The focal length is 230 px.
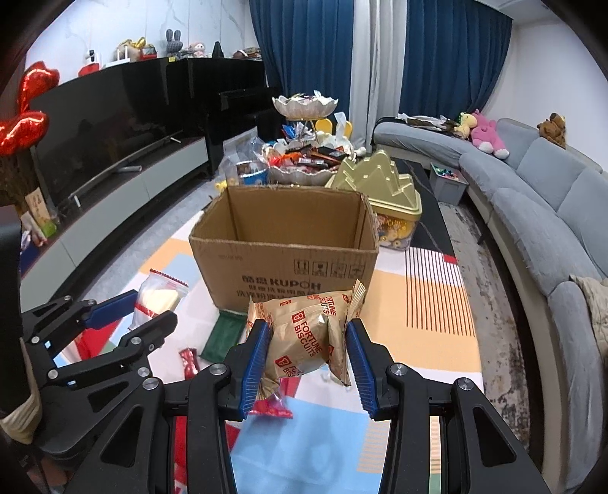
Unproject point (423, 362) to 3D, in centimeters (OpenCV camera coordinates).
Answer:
(17.3, 15.1, 29.7)

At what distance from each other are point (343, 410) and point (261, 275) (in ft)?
0.670

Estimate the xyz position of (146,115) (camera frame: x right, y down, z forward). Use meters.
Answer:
(-1.180, -1.072, 1.165)

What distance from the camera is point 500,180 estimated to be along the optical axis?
3.159 ft

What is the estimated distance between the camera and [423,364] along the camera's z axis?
29.5 cm

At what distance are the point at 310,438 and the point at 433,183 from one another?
1.792 m

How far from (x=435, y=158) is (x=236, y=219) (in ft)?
5.932

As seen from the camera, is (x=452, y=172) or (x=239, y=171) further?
(x=452, y=172)

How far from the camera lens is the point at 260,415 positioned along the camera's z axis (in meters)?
0.247

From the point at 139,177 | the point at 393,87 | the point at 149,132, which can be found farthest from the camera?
the point at 393,87

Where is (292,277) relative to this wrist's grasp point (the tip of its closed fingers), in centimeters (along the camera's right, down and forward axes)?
(-2.0, -1.7, 15.7)

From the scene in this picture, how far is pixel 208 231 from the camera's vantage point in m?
0.319

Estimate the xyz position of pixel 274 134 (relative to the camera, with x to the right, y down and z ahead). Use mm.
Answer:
(-365, -1412, 2312)

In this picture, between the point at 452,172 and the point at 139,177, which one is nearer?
the point at 139,177

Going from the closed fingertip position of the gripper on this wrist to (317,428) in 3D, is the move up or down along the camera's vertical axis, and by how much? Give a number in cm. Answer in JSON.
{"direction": "down", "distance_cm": 16.9}

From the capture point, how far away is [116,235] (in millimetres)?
1009

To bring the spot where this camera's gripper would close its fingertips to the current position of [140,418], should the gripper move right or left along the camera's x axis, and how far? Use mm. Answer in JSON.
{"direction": "left", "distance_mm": 55}

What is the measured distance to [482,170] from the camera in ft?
3.614

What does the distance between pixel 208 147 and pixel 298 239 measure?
164.2cm

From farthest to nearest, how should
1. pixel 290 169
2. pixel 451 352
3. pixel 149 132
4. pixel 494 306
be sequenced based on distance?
pixel 149 132, pixel 494 306, pixel 290 169, pixel 451 352

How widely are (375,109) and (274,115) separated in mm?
1083

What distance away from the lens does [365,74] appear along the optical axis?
1.841m

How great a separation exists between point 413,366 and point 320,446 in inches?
6.80

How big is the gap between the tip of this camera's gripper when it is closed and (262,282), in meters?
0.181

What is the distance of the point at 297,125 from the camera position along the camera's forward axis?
948 millimetres

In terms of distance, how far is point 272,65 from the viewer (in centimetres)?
201.9

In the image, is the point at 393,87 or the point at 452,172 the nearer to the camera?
the point at 452,172
